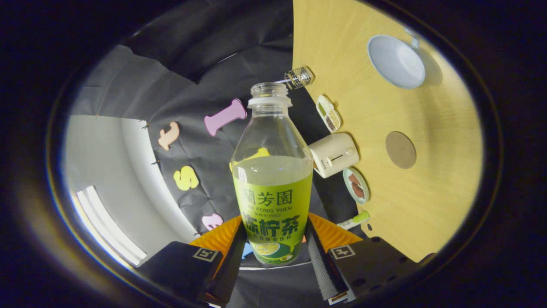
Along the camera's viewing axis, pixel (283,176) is 3.3 in out.
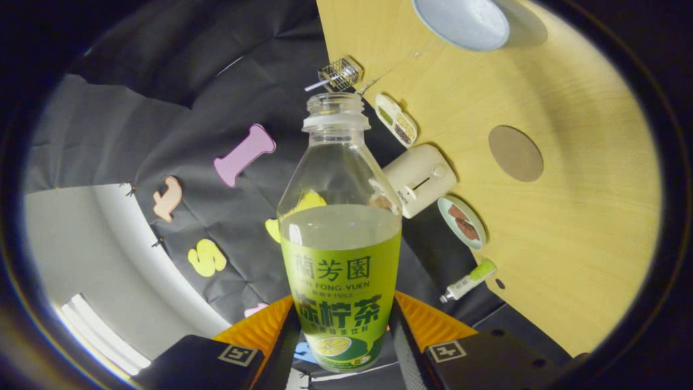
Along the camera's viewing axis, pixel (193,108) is 27.9 in out.
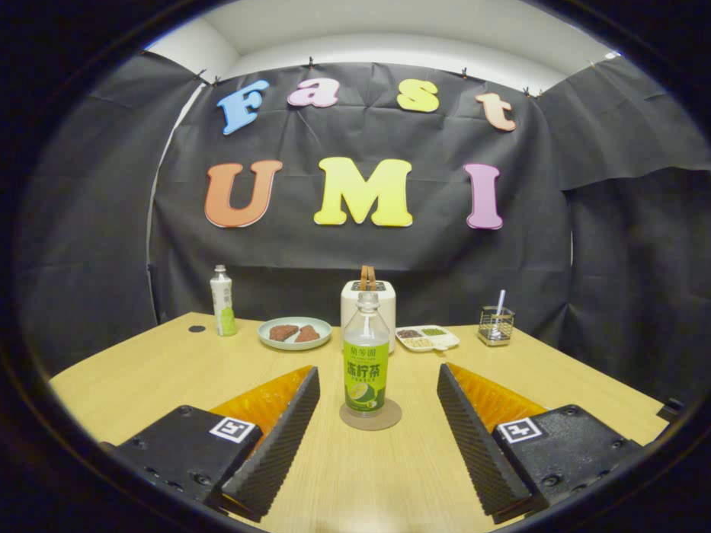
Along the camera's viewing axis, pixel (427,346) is 20.4 in out.
